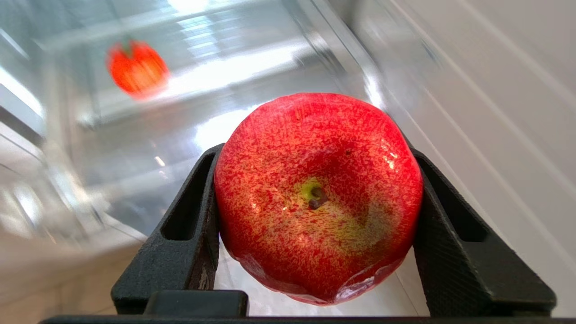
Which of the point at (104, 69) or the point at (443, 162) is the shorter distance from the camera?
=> It's the point at (443, 162).
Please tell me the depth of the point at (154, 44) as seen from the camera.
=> Its depth is about 0.49 m.
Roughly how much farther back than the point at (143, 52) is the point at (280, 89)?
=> I'd say 0.08 m.
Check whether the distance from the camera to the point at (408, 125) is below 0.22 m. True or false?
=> False
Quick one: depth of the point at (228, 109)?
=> Its depth is about 0.50 m.
